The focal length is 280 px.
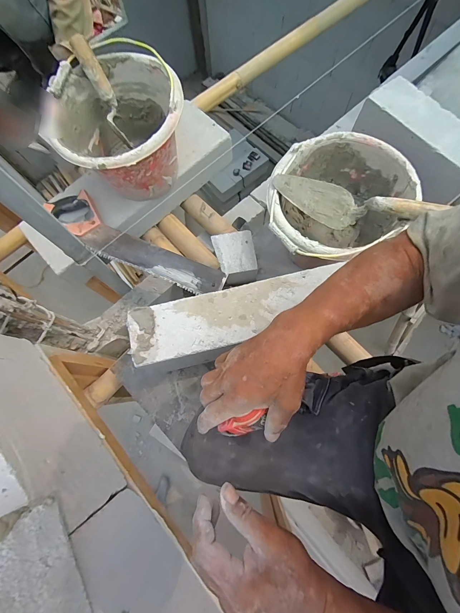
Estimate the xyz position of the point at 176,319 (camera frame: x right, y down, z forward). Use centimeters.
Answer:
(-9.2, 2.2, 47.6)

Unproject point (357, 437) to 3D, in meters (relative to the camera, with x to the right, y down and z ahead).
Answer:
(0.171, 0.176, 0.371)

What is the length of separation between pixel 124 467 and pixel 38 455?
0.169m

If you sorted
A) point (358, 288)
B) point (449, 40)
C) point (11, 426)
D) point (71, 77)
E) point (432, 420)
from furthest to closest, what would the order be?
1. point (449, 40)
2. point (71, 77)
3. point (11, 426)
4. point (358, 288)
5. point (432, 420)

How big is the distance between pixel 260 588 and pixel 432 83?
4.186 ft

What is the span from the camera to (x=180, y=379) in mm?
645

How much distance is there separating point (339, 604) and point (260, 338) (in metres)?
0.239

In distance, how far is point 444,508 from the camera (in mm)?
249

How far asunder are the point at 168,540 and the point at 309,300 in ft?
1.424

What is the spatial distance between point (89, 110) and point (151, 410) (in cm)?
72.9

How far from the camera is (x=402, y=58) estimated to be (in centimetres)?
170.6

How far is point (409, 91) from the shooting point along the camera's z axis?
23.64 inches

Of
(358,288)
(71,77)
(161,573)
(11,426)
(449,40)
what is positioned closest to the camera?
(358,288)

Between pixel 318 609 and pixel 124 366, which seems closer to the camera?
pixel 318 609

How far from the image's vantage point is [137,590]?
31.6cm

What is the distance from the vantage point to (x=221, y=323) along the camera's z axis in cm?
47.1

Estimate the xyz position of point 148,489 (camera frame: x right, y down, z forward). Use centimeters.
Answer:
(-14.3, 31.9, 48.3)

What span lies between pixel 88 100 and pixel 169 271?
449mm

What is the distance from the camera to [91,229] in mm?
698

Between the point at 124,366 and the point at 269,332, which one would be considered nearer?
the point at 269,332

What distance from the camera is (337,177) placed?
658mm

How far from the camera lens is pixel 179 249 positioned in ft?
2.710

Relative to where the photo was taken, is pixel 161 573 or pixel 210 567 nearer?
pixel 210 567
